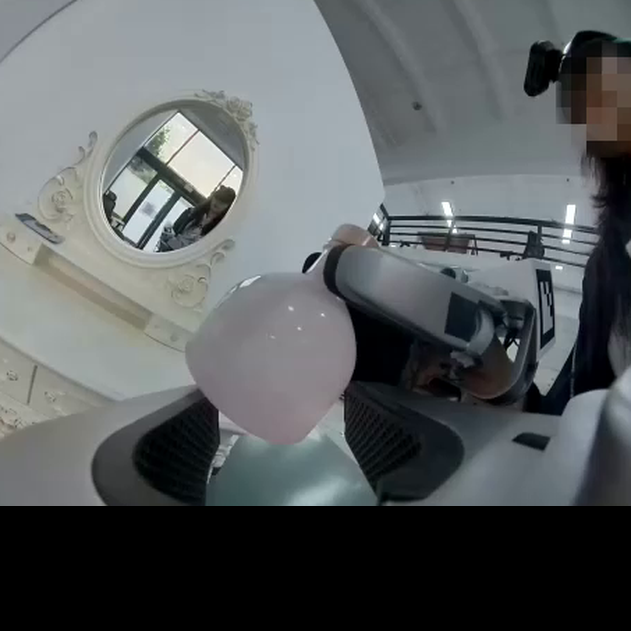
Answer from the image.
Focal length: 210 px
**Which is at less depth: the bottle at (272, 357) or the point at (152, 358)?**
It looks like the bottle at (272, 357) is nearer.

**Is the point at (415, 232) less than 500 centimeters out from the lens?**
Yes.

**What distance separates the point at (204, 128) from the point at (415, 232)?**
Just about 369.4 centimeters.

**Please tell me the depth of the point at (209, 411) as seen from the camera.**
Roughly 6.5 centimeters.

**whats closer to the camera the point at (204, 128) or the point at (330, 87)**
The point at (204, 128) is closest.

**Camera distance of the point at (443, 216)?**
I'd estimate 329.0 centimeters.

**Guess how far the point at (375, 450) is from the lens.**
The camera is 6.2 centimeters from the point at (375, 450).

